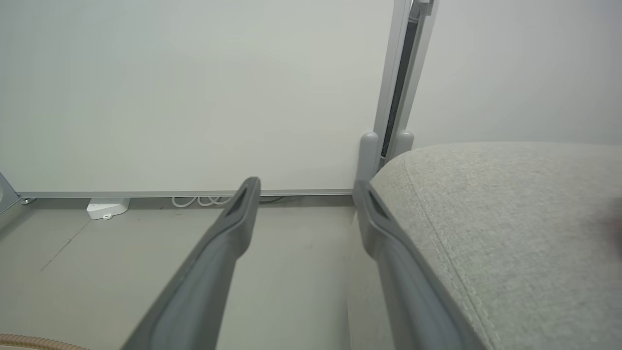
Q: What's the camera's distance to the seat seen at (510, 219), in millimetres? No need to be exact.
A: 162mm
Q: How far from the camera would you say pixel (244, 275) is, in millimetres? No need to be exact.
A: 503mm
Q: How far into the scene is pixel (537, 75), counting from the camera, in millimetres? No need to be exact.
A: 468mm
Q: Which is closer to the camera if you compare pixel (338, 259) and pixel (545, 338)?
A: Pixel (545, 338)
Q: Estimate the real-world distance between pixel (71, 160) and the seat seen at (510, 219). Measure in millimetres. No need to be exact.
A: 804mm
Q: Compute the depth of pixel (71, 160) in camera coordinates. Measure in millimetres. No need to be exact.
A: 543mm
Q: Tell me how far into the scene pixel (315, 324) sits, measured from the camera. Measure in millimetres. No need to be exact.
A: 426mm
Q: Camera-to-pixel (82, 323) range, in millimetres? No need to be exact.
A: 409mm
